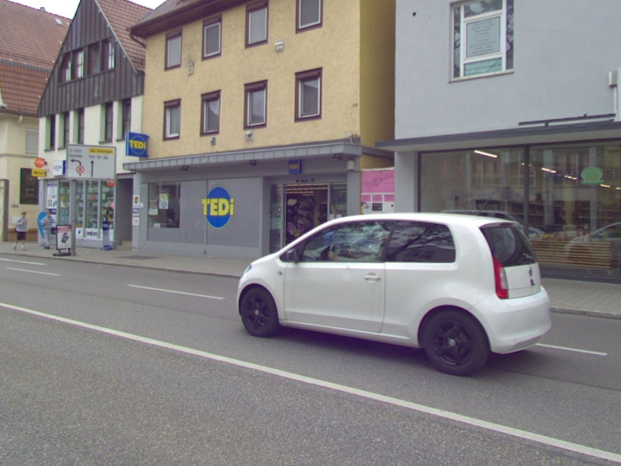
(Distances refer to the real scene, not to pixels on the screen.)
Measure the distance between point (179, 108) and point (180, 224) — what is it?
4.27 meters

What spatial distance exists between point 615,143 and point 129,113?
1830 centimetres

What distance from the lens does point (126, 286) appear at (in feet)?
36.8

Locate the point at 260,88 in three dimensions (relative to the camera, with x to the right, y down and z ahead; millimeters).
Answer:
(-1661, -4621, 17961)

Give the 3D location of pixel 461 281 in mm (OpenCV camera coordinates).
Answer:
(1318, 409, 5033)

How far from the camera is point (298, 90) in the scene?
55.9 feet

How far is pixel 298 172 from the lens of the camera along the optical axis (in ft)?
54.9

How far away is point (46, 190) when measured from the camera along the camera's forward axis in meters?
27.1

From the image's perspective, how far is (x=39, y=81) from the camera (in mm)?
31751

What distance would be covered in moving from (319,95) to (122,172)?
10.3 meters

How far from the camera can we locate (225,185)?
62.3 ft

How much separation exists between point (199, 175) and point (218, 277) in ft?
21.8

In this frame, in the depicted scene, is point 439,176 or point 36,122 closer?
point 439,176

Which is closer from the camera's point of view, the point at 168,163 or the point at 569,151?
the point at 569,151

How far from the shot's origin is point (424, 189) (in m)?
15.0

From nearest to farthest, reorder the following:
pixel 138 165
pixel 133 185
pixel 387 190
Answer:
pixel 387 190 < pixel 138 165 < pixel 133 185

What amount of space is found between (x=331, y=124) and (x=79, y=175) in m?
9.80

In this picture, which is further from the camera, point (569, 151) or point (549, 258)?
point (569, 151)

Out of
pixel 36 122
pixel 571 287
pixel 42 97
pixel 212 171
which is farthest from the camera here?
pixel 36 122

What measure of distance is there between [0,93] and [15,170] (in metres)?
4.19

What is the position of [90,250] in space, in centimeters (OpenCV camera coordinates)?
(-954, 73, 2366)

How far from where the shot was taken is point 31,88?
31202mm

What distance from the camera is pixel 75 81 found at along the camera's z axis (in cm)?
2500
